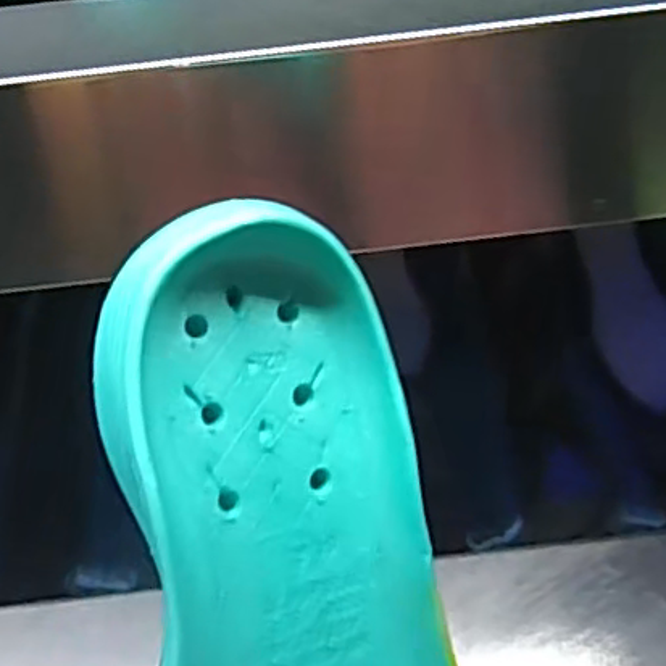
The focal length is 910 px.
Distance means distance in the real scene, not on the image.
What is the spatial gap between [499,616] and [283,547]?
1.260ft

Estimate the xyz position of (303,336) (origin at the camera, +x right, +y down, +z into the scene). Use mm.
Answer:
(-8, 0, 244)

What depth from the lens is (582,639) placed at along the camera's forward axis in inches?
22.53

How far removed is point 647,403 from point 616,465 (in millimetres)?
55

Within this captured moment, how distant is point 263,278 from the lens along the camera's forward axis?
9.51 inches

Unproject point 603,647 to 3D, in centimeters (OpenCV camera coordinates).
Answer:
(16.3, 18.7, 56.8)

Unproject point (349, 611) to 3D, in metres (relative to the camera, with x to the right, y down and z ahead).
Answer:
(0.004, 0.072, 0.246)

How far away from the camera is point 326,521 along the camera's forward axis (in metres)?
0.244

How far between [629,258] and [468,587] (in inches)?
11.76

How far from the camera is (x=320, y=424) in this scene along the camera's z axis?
24.6cm

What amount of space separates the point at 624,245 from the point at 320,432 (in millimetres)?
547

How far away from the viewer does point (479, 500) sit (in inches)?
27.13

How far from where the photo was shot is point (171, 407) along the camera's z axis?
230 mm

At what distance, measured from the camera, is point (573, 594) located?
589mm

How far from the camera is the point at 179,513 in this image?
0.750 ft

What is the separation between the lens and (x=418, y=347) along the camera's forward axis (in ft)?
2.304
